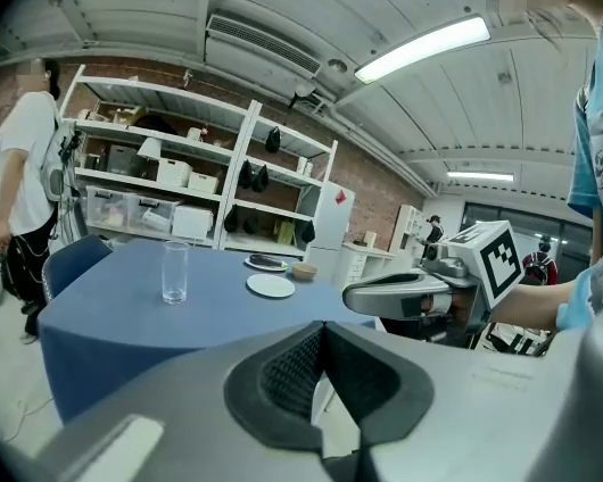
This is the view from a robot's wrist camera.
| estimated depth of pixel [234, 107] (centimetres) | 130 |
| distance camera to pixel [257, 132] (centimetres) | 174 |
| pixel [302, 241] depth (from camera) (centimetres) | 215 |
